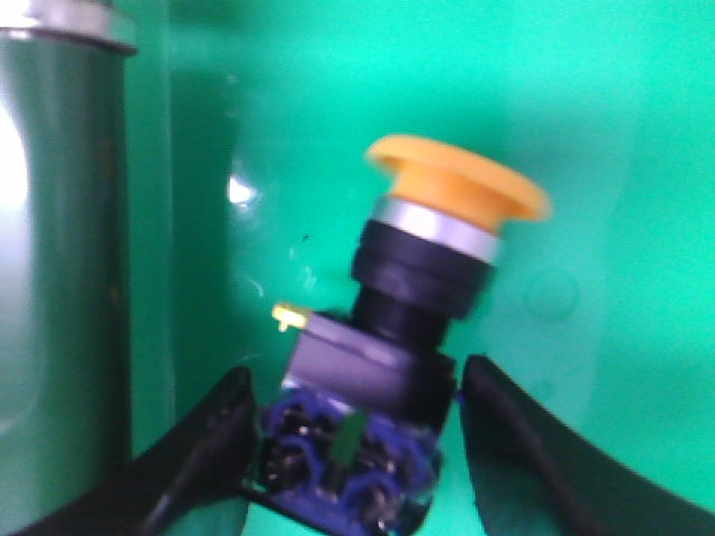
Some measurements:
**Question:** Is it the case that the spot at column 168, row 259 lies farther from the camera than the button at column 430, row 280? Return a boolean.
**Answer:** True

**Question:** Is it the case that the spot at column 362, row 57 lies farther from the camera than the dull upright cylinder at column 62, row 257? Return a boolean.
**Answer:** True

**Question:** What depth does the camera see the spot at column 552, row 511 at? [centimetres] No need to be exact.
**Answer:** 7 cm or so.

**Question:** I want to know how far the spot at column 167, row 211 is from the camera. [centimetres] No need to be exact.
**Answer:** Approximately 15 cm.

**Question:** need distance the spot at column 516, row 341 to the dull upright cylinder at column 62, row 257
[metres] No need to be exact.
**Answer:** About 0.12 m, straight-line.

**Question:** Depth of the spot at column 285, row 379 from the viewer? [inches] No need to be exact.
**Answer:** It's about 4 in away.

